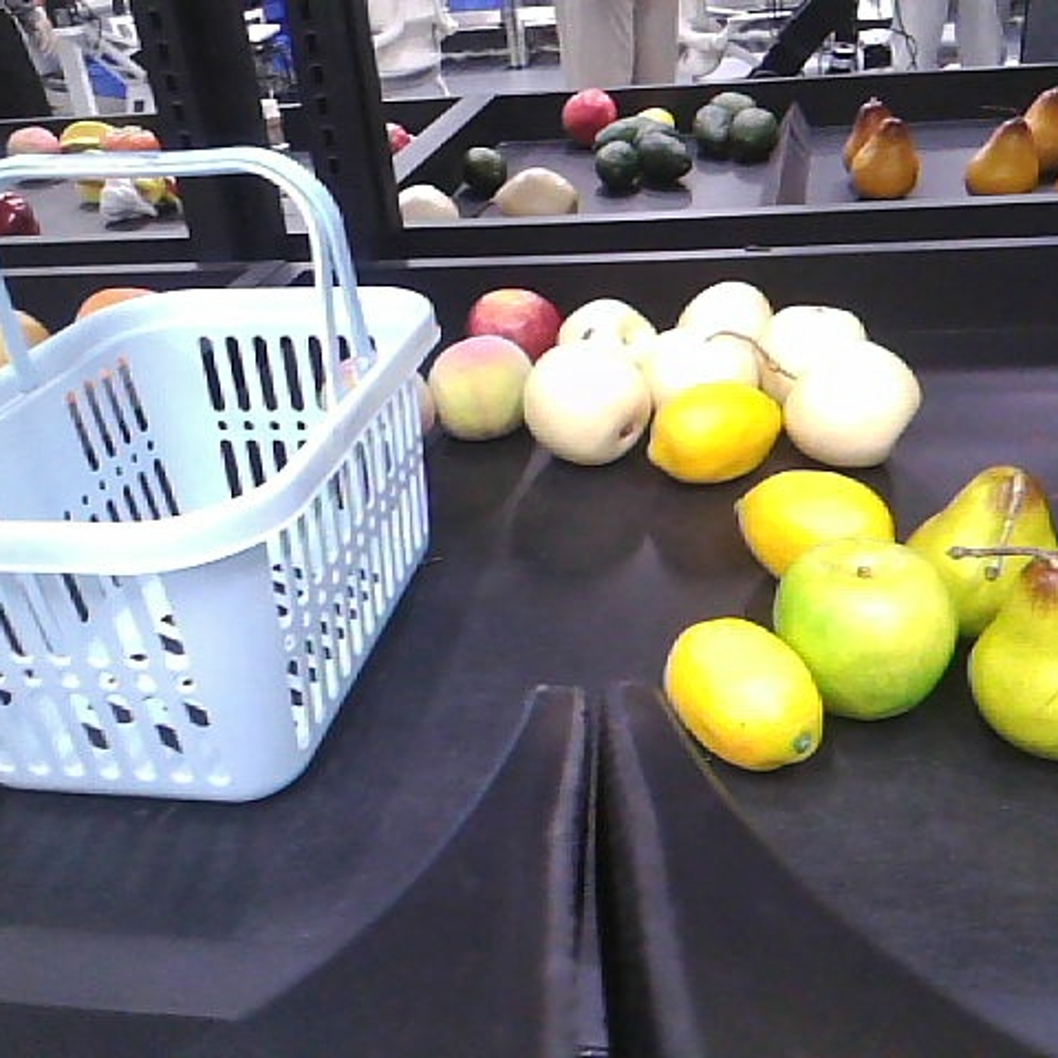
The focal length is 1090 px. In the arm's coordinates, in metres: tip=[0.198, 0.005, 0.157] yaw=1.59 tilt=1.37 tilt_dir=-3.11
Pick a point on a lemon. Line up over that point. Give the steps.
Lemon: pixel (739, 693)
Going straight down, the gripper lands: below the picture
Error right in the picture ≈ 0.062 m
Error up in the picture ≈ 0.254 m
Picture right, in the arm's axes = (cos(yaw), sin(yaw)) = (cos(1.59), sin(1.59)) = (-0.019, 1.000)
Picture up, in the arm's axes = (-sin(yaw), cos(yaw)) = (-1.000, -0.019)
Move = error right × picture right + error up × picture up = 0.062 × (-0.019, 1.000) + 0.254 × (-1.000, -0.019) = (-0.255, 0.057) m
Target = tip + move = (0.198, 0.005) + (-0.255, 0.057) = (-0.057, 0.062) m
Distance to move = √((-0.255)² + 0.057²) = 0.261 m
Already lined up (within 0.02 m)? 0.261 ≥ 0.02, so no
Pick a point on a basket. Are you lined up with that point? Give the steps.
Basket: pixel (109, 662)
Going straight down, the gripper lands: below the picture
Error right in the picture ≈ -0.191 m
Error up in the picture ≈ 0.247 m
Picture right, in the arm's axes = (cos(yaw), sin(yaw)) = (cos(1.59), sin(1.59)) = (-0.019, 1.000)
Picture up, in the arm's axes = (-sin(yaw), cos(yaw)) = (-1.000, -0.019)
Move = error right × picture right + error up × picture up = -0.191 × (-0.019, 1.000) + 0.247 × (-1.000, -0.019) = (-0.243, -0.196) m
Target = tip + move = (0.198, 0.005) + (-0.243, -0.196) = (-0.045, -0.191) m
Distance to move = √((-0.243)² + (-0.196)²) = 0.312 m
Lined up (within 0.02 m)? 0.312 ≥ 0.02, so no
